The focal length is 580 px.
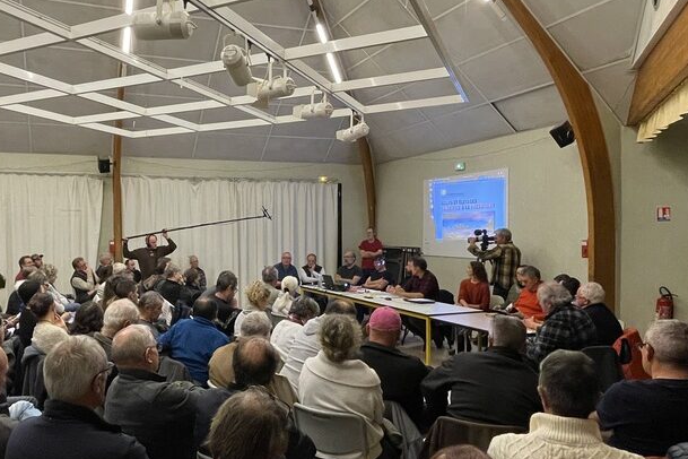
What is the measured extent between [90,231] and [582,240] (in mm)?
7457

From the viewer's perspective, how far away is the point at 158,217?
10.2 metres

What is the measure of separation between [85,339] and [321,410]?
4.09ft

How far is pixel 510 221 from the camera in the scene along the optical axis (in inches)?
349

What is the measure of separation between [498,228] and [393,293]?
192 cm

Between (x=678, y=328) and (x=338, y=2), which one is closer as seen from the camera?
(x=678, y=328)

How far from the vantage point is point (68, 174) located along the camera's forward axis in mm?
9331

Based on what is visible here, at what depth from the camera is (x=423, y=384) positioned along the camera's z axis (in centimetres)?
319

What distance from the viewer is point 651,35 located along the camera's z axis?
4.98 meters

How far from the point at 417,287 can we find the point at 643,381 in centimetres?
580

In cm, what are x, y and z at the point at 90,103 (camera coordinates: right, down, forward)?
(-396, -195, 859)

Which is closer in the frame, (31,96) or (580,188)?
(31,96)

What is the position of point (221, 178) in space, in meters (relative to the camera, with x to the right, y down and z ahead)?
(-2.36, -0.96, 10.78)

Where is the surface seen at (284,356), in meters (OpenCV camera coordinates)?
(-0.43, 0.86, 3.89)

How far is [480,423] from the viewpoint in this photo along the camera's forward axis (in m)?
2.67

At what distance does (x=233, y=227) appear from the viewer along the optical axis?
10.9m

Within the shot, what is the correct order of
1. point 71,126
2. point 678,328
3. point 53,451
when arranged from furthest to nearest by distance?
point 71,126
point 678,328
point 53,451

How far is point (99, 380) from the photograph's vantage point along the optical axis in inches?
73.5

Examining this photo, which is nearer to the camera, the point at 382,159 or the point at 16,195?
the point at 16,195

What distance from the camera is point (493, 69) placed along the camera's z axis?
7.54m

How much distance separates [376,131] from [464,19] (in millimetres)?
4015

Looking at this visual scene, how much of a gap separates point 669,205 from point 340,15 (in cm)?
467

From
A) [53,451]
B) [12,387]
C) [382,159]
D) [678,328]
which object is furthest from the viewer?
[382,159]
